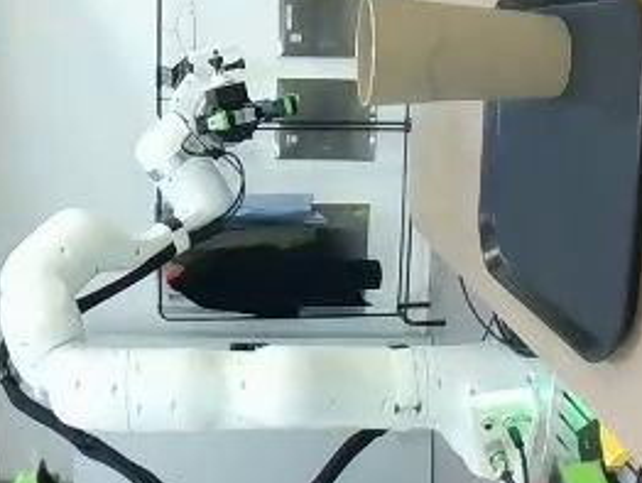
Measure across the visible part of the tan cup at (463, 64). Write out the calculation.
Real span ~ 7.0 cm
Edges: (463, 6), (463, 99)
Span in pixels = 99 - 6 = 93 px
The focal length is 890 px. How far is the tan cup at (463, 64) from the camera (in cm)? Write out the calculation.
Depth = focal length * real span / span in pixels = 890 * 7.0 / 93 = 67.0 cm
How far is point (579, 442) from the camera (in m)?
0.941
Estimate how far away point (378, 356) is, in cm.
111.2
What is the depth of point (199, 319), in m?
4.446
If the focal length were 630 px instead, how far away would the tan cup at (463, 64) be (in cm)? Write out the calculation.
Depth = focal length * real span / span in pixels = 630 * 7.0 / 93 = 47.4 cm
